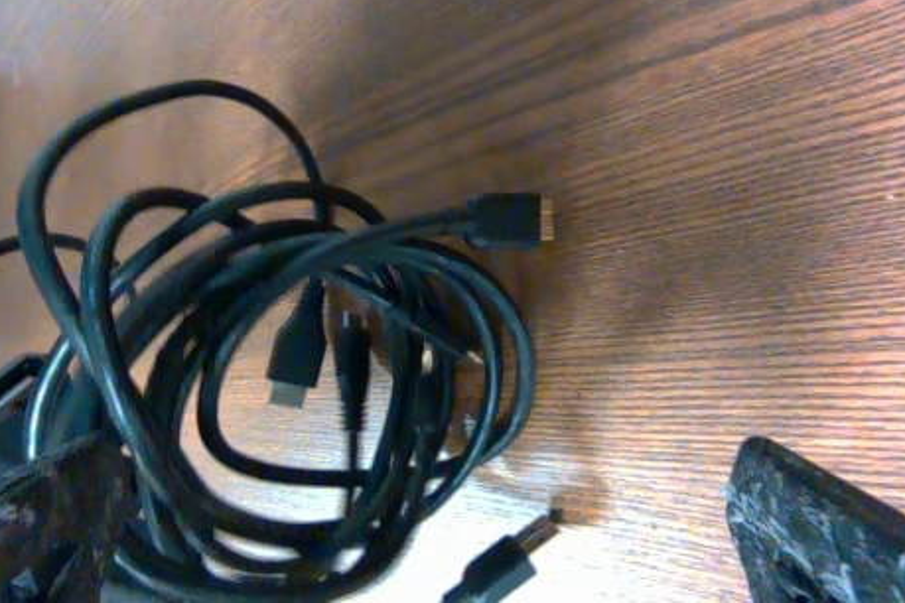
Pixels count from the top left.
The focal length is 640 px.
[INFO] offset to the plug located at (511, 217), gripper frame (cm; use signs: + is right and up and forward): (2.2, 0.3, 9.6)
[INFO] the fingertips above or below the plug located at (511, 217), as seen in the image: below
